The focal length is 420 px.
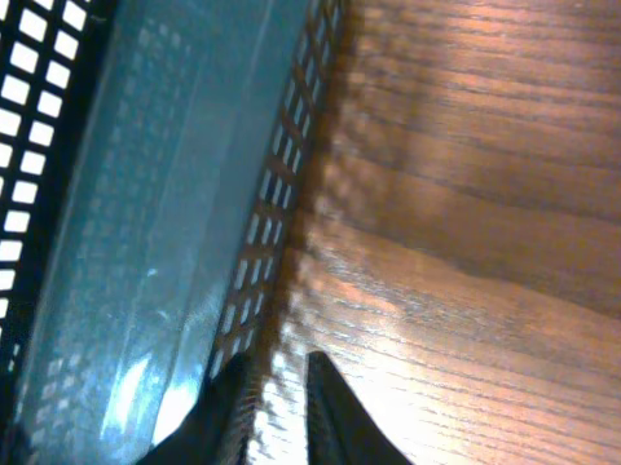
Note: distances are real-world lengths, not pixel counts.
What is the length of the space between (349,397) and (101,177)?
155 mm

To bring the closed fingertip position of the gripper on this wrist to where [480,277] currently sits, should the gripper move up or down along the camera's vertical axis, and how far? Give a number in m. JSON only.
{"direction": "up", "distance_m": 0.019}

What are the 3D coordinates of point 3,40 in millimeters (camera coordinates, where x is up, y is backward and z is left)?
(68, -139, 109)

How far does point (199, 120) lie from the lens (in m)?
0.171

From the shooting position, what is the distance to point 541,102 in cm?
14.8

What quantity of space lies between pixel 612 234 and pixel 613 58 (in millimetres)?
58

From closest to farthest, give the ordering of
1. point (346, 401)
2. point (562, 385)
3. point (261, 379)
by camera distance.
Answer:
point (346, 401) → point (562, 385) → point (261, 379)

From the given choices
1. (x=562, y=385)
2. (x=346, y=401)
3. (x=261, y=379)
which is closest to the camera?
(x=346, y=401)

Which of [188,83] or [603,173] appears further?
[188,83]

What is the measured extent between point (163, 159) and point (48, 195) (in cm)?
5.3

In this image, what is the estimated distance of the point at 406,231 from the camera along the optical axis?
155 millimetres

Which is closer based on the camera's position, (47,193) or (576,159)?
(576,159)

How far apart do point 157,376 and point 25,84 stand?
12.7 centimetres

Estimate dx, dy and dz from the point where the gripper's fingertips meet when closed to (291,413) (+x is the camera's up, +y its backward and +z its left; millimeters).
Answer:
(-35, -65, 0)

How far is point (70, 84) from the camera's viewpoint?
0.168 m

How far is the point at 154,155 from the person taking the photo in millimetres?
175

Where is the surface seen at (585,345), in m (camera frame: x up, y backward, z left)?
(-0.037, -0.142, -0.088)

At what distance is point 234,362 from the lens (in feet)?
0.271

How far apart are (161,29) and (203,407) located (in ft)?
0.541

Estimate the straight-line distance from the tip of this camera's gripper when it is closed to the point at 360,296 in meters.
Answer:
0.068

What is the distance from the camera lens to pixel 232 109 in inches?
6.65

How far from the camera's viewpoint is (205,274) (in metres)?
0.170

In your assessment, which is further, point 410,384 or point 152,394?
point 152,394

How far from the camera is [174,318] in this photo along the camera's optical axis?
172mm

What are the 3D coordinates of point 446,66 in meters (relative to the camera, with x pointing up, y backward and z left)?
(0.060, -0.155, -0.049)

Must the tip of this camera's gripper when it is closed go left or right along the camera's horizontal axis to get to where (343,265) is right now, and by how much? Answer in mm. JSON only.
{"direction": "right", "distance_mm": 20}

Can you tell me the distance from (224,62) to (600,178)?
0.142 m
